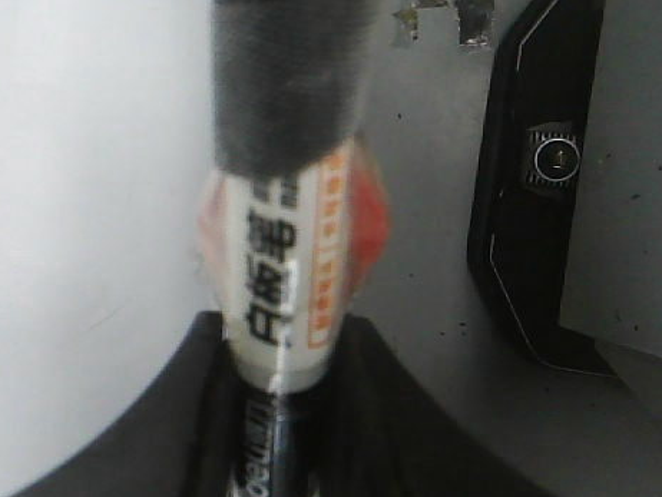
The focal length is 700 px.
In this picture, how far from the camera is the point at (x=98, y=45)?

Approx. 27.1 cm.

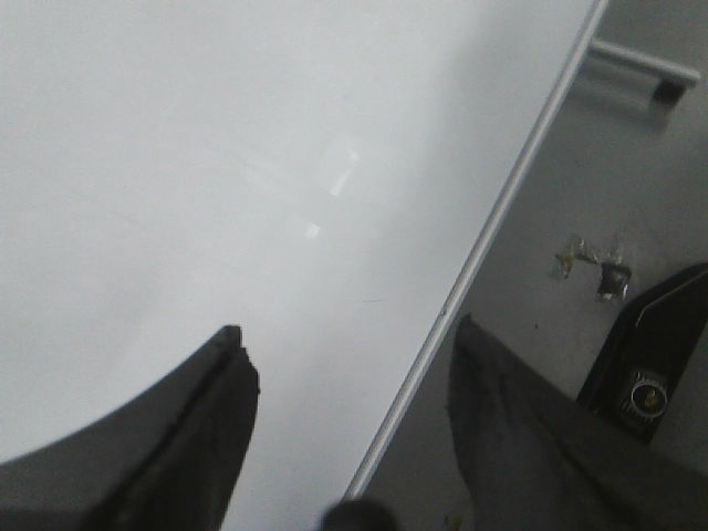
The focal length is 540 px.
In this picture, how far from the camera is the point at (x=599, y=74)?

Approx. 118.6 cm.

